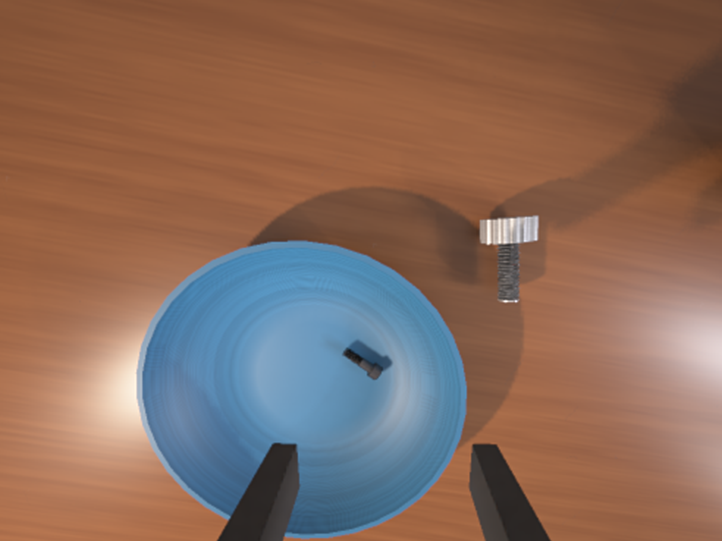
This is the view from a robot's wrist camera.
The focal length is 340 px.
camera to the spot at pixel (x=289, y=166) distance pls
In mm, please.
194
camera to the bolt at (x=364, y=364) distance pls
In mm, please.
196
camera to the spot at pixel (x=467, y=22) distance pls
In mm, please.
179
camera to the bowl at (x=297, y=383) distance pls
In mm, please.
208
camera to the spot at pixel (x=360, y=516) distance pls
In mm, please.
187
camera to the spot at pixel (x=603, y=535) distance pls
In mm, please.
217
